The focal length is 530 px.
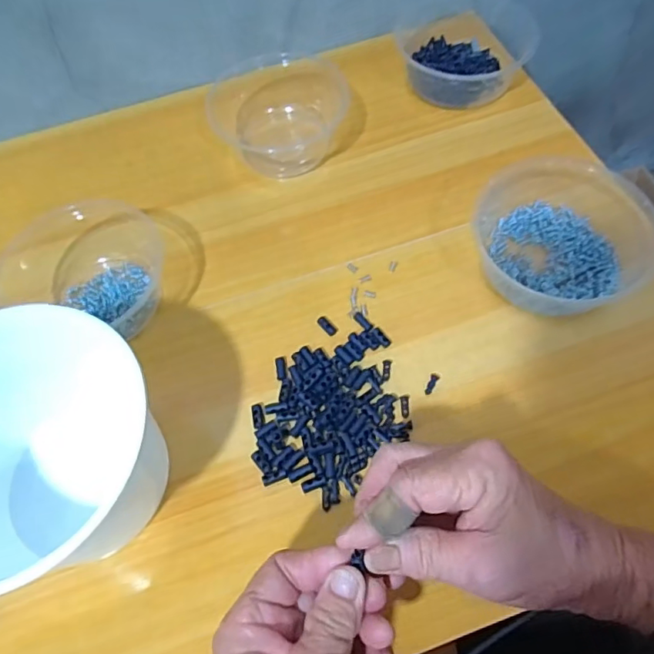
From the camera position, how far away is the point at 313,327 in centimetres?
44.9

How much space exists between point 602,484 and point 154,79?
1.933 feet

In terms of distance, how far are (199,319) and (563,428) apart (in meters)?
0.308

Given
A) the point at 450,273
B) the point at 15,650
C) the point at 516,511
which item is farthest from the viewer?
the point at 450,273

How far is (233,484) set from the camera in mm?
391

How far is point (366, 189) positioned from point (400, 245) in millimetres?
78

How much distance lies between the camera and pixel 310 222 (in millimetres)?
511

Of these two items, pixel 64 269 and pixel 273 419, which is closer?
pixel 273 419

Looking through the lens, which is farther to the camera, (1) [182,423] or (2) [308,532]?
(1) [182,423]

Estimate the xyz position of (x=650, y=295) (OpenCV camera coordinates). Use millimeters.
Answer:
(272, -27, 442)

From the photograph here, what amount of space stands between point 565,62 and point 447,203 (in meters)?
0.422

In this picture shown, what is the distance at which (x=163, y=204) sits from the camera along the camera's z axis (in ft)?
1.737

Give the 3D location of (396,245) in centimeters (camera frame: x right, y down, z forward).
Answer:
(6.4, -7.5, 48.3)

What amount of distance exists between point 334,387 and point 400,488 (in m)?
0.159

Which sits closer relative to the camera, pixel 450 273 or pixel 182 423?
pixel 182 423

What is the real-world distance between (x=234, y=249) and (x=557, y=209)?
0.986 feet

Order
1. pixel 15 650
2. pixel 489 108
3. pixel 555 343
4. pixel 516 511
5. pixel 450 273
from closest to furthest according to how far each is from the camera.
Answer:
pixel 516 511
pixel 15 650
pixel 555 343
pixel 450 273
pixel 489 108

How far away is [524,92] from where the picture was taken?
1.877 feet

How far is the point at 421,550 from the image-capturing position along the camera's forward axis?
0.875 ft

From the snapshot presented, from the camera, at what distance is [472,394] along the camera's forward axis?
0.412m

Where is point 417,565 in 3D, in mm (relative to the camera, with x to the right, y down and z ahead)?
(45, 120, 266)

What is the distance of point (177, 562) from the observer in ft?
1.218

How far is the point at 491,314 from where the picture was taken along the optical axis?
44.5 cm
